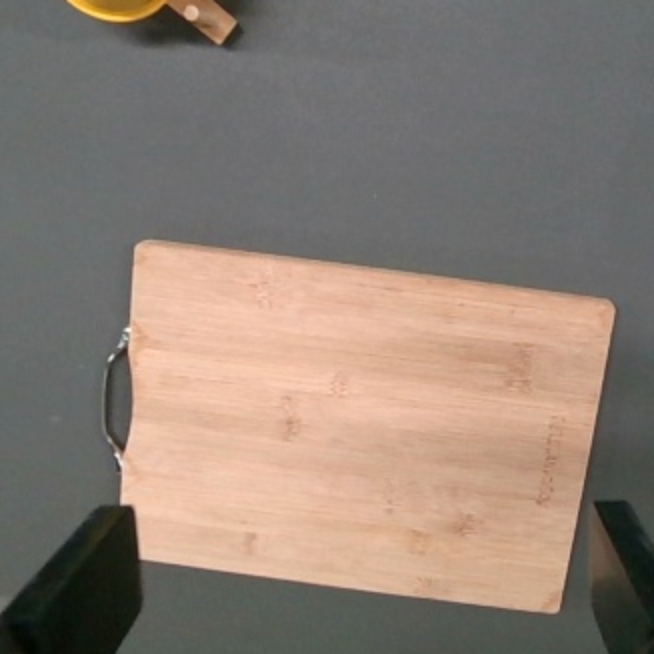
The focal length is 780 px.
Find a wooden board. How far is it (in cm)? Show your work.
Location: (351, 427)
Edges: (134, 398), (586, 457)
Size in pixels = sqrt((586 - 134)^2 + (457 - 398)^2) = 456 px
True size: about 32.4 cm
Distance from the camera = focal length * true size / size in pixels = 780 * 32.4 / 456 = 55.4 cm
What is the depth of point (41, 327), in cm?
55.4
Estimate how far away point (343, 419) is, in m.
0.55
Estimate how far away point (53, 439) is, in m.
0.57
